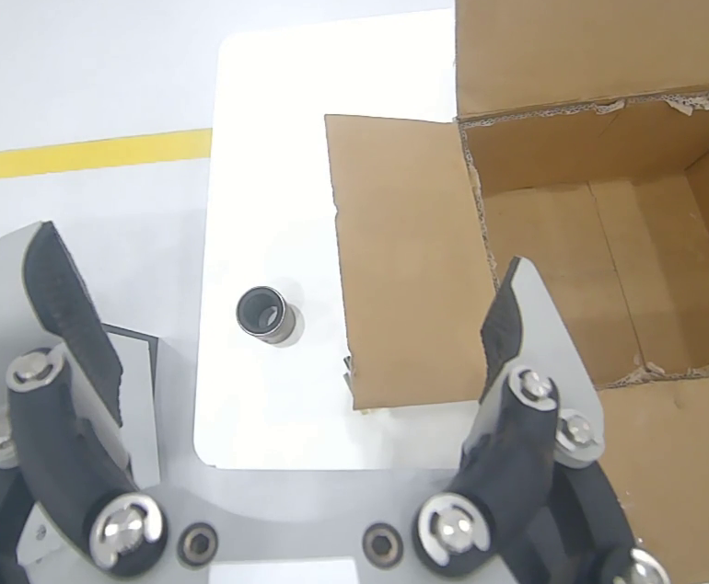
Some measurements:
Operator: Estimate the camera's range to the black cylinder at (266, 316). Answer in mm.
Robot: 442
Operator: What's the camera's distance to point (131, 243), in mm?
Robot: 1165
Operator: What's the range from the camera to point (326, 223), in mm?
Robot: 535
Operator: Say the depth of point (124, 159). Answer in mm.
Robot: 1218
Operator: So how far is point (390, 375) from point (319, 204), in mm?
Robot: 293
